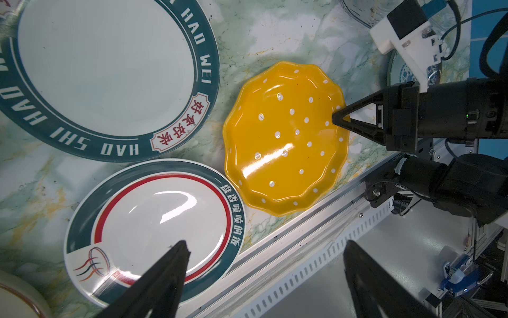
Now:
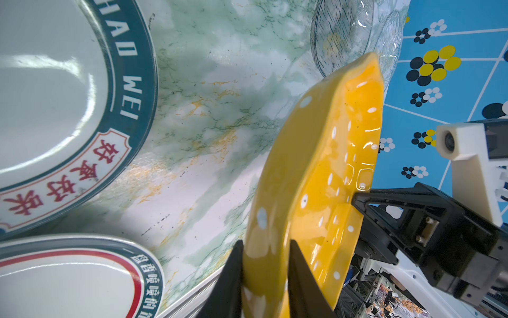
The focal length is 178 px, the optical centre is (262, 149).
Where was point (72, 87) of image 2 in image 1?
[177, 70]
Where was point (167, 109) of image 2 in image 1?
[228, 78]
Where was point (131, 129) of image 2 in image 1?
[208, 90]
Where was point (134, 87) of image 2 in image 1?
[206, 62]
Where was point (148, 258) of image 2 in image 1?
[230, 188]
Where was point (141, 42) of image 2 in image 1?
[206, 32]
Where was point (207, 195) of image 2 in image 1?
hidden
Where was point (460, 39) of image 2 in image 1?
out of view
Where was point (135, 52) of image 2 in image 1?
[204, 39]
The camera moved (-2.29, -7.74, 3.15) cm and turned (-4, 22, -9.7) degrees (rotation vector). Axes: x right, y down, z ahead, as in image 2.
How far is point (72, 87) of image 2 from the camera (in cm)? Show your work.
Match in image 1: (177, 70)
Lens distortion: small
Without the rotation = (177, 70) rotated by (4, -22, 9.7) degrees = (85, 0)
Parallax in y = 0 − 87 = -87 px
Pixels from centre = 0 − 149 = -149 px
Depth = (focal length × move down − pixels from centre × move ahead) ÷ parallax = (178 × (-7.74) − (-149) × 3.15) ÷ (-87) = (-1377.72 − (-469.35)) ÷ (-87) = -908.37 ÷ (-87) = 10.4 cm
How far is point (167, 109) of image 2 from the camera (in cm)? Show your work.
Match in image 1: (228, 78)
Lens distortion: small
Without the rotation = (228, 78) rotated by (4, -22, 9.7) degrees = (162, 38)
Parallax in y = 38 − 109 = -71 px
Pixels from centre = 38 − 149 = -111 px
Depth = (focal length × move down − pixels from centre × move ahead) ÷ parallax = (178 × (-7.74) − (-111) × 3.15) ÷ (-71) = (-1377.72 − (-349.65)) ÷ (-71) = -1028.07 ÷ (-71) = 14.5 cm
